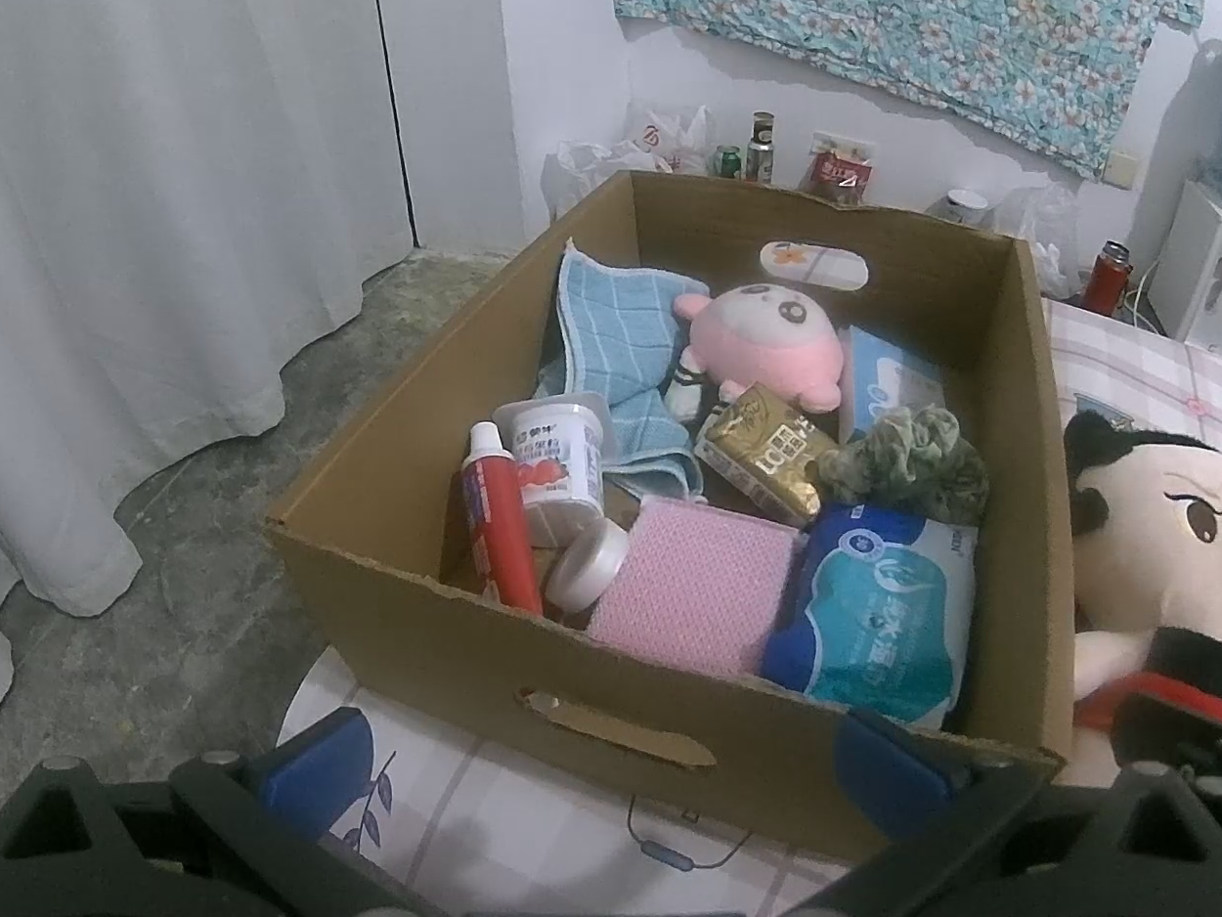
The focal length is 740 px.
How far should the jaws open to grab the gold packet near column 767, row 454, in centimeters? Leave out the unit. 6.6
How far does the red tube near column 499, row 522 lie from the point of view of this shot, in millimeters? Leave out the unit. 333
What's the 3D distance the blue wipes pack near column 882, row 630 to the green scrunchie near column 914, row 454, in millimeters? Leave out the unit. 97
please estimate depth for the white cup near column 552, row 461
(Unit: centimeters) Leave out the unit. 35.9
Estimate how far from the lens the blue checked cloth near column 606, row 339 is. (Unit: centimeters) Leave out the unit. 41.8
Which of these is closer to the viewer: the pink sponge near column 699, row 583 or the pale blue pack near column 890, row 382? pink sponge
